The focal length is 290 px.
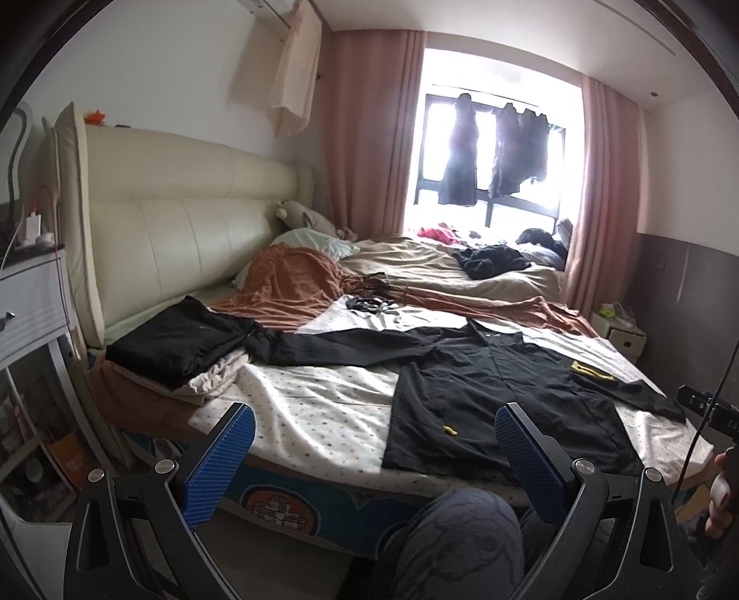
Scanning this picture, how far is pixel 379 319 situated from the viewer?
965 millimetres

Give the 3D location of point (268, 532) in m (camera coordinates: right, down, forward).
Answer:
(-0.253, 0.562, 0.497)

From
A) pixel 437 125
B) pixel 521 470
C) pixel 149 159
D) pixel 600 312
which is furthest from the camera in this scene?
pixel 437 125

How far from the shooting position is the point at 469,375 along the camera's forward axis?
607mm

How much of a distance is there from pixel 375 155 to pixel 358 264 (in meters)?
0.877

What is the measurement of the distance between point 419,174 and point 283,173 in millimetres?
1531

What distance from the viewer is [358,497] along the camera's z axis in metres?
0.383

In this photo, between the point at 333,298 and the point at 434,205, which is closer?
the point at 333,298

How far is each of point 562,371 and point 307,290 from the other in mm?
926

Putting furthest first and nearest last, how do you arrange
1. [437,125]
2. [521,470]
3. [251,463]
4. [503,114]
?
[437,125] > [503,114] > [251,463] > [521,470]

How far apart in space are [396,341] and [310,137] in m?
1.821

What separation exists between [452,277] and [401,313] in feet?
1.819

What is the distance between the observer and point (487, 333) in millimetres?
924

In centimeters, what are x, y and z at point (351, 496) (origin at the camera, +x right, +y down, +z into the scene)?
(-3.0, 31.7, 38.5)

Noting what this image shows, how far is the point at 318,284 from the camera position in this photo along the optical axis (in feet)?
3.786

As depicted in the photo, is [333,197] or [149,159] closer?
[149,159]

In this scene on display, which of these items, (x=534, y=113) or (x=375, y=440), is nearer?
(x=375, y=440)

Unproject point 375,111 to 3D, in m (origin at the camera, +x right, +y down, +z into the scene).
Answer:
(0.039, -1.314, 1.684)

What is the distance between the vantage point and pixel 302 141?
6.234 feet

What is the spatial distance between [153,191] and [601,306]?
2.545m

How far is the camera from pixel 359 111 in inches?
67.37

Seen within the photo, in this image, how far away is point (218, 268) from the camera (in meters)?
1.101

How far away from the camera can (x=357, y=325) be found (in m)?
0.896
